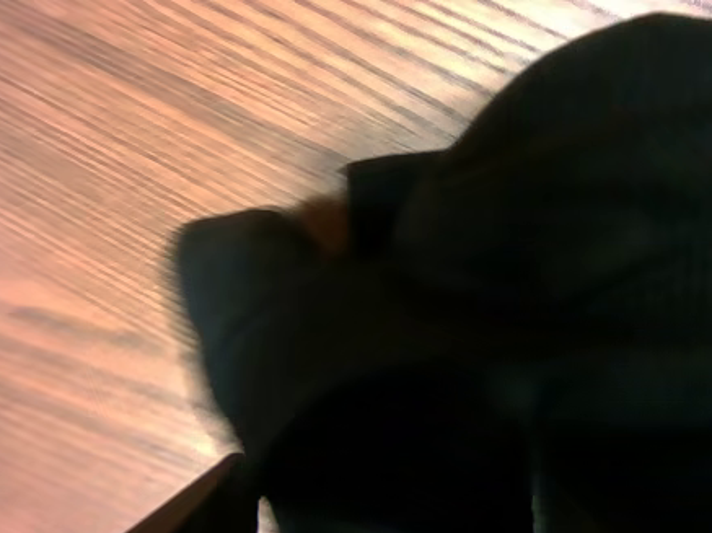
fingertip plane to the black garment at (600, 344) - 6.4 cm
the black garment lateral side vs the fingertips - right
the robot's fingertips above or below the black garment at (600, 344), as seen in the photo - below
